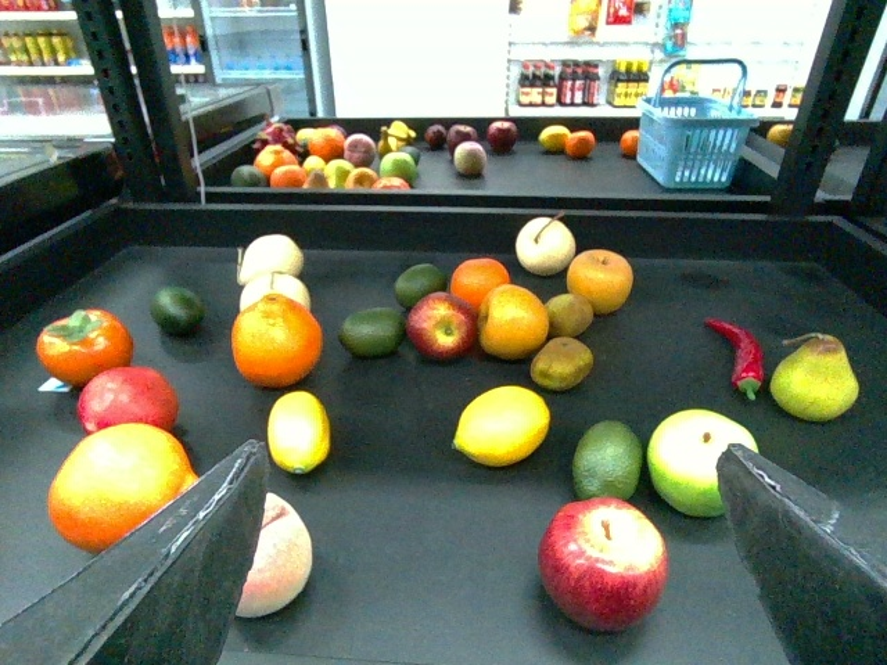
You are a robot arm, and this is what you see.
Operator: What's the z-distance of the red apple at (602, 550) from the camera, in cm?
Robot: 35.2 centimetres
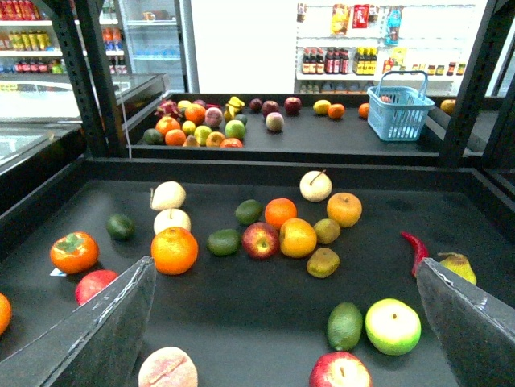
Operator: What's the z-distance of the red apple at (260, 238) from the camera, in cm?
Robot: 69.5 centimetres
